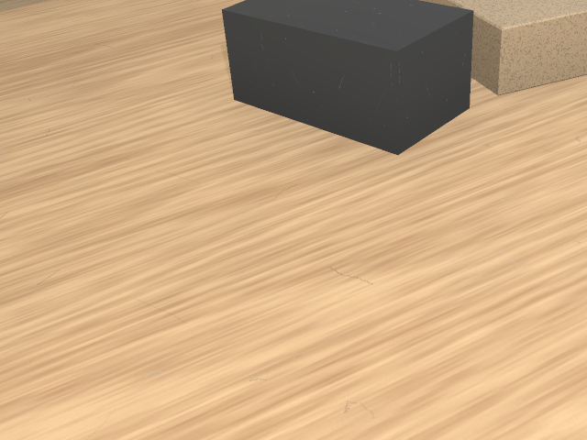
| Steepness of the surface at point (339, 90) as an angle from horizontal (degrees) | 90 |
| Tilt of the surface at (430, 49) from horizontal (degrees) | 90 |
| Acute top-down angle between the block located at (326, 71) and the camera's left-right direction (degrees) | 43 |
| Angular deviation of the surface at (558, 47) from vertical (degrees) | 0 |
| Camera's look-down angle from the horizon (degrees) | 33 |
